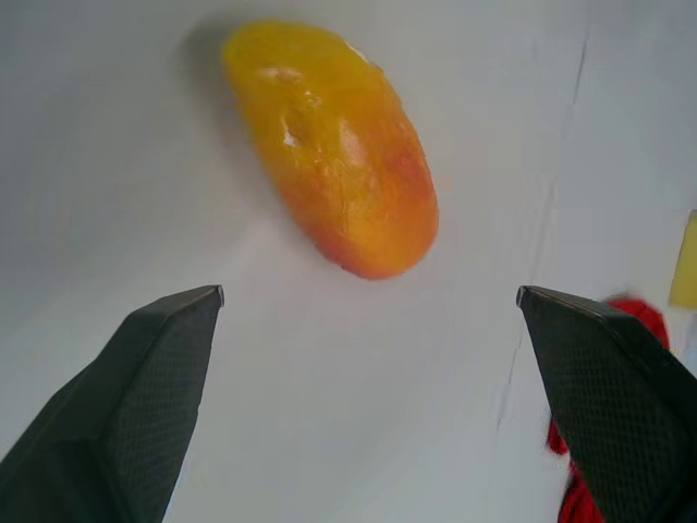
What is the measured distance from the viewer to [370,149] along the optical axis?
0.156 meters

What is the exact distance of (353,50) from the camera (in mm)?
155

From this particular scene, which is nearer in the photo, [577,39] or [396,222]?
[396,222]

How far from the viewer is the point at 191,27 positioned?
0.154 meters

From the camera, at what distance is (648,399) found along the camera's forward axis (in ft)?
0.200

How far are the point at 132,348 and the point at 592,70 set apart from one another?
39.8cm

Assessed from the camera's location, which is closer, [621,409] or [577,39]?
[621,409]

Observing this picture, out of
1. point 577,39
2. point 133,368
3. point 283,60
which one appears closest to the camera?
point 133,368

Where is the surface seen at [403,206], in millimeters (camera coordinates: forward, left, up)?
(173, -24, 22)

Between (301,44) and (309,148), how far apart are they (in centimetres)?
3.3

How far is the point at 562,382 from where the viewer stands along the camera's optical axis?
0.279ft

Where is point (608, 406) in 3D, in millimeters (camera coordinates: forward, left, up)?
(70, -44, -24)

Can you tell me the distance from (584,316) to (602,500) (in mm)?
32

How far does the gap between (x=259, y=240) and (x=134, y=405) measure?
0.128 meters

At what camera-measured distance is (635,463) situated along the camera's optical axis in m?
0.065

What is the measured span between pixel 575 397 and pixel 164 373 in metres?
0.074

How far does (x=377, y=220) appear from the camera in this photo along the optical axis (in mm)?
167

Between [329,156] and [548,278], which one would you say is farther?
[548,278]

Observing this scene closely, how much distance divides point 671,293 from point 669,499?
64.9 centimetres

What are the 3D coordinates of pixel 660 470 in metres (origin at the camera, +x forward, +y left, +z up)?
(0.061, -0.046, -0.030)

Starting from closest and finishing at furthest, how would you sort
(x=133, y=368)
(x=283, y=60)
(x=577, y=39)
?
(x=133, y=368), (x=283, y=60), (x=577, y=39)

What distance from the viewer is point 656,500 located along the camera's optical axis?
0.203 feet

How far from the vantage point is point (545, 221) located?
0.340m
